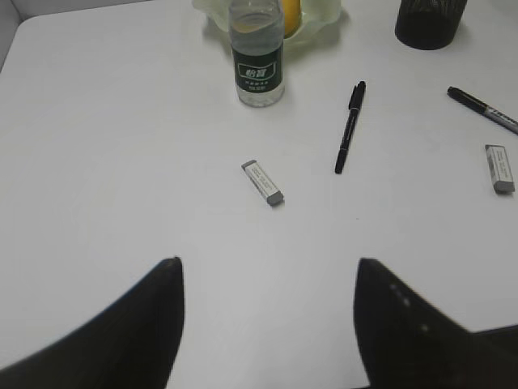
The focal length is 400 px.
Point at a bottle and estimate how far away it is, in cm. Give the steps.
Position in the image: (256, 20)
Endpoints: (233, 53), (282, 53)
Size in the image = 282 - 233 = 49 px
True size: about 5.3 cm
Distance from the camera = focal length * true size / size in the image = 400 * 5.3 / 49 = 43.3 cm
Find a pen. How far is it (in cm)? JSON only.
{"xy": [354, 104], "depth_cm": 46.7}
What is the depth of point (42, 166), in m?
0.450
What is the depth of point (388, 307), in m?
0.092
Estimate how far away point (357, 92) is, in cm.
47.7
